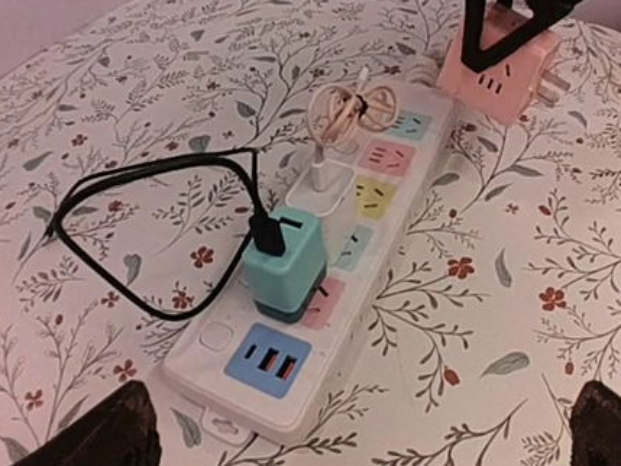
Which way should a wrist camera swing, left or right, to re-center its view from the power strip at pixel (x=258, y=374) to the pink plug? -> right
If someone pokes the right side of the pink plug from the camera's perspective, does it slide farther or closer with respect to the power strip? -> closer
